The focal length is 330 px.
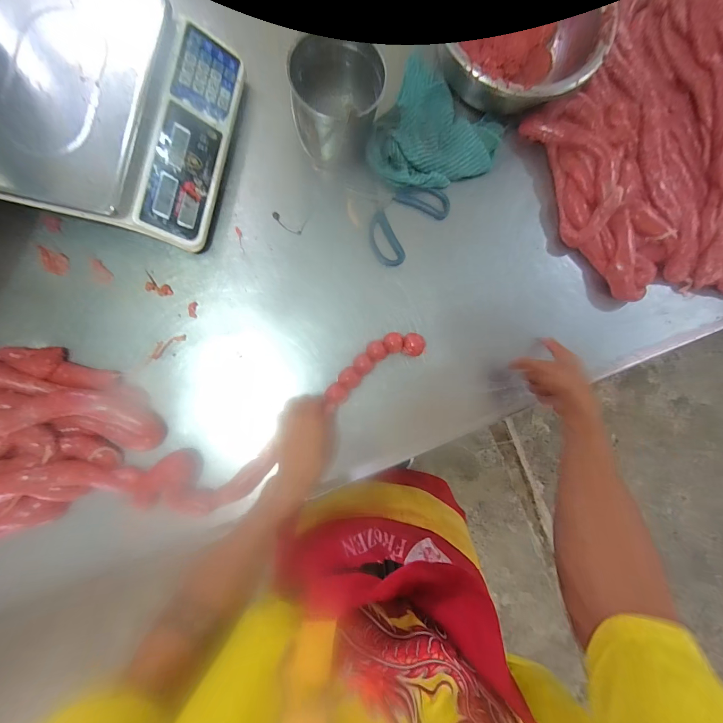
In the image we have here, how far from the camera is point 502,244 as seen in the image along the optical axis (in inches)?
22.94

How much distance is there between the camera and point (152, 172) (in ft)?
1.539

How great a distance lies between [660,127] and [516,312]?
42.4 cm

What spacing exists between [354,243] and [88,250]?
0.425 meters

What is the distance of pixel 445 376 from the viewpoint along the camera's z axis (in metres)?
0.578

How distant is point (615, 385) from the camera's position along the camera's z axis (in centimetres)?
134.8

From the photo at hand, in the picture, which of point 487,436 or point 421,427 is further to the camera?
point 487,436

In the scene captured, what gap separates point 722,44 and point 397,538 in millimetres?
951

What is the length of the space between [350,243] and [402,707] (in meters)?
0.560

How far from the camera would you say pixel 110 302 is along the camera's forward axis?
1.725ft

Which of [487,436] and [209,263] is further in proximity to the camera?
[487,436]

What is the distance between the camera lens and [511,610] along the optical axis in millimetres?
1309

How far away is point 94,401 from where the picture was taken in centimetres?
50.9

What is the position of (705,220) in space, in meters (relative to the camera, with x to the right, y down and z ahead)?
(0.614, -0.252, 0.594)

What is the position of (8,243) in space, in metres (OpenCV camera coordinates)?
(-0.622, -0.208, 0.587)

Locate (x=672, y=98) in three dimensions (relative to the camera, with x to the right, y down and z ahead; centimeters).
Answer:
(57.0, -48.3, 60.9)

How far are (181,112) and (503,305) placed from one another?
592 mm

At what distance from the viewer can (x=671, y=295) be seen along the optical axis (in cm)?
63.0

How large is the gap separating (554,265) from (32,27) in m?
0.833

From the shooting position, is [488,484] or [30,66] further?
[488,484]

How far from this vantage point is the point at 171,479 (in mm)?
517
